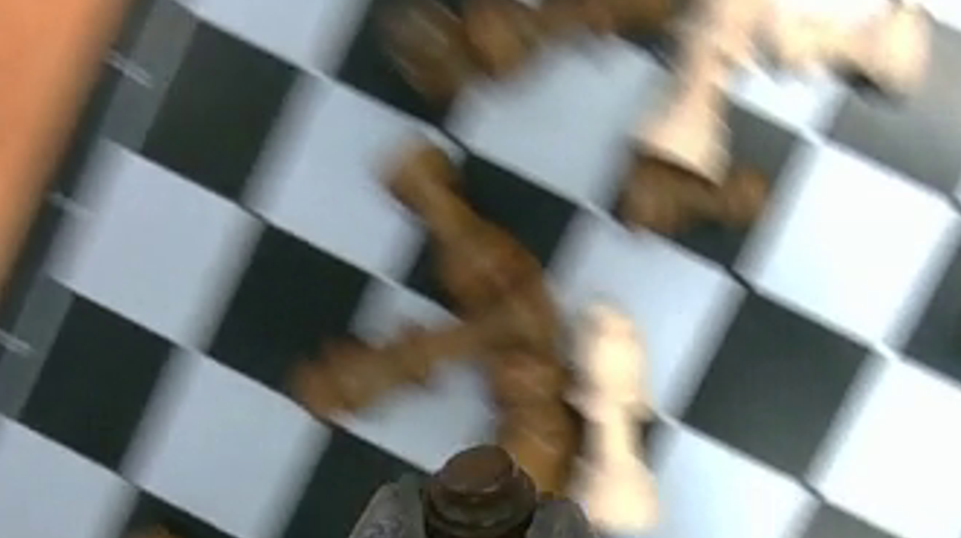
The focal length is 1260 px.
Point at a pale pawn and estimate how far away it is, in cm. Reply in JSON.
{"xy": [621, 478], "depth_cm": 24.5}
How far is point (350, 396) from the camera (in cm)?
24.8
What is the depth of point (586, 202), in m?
0.26
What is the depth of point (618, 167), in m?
0.25
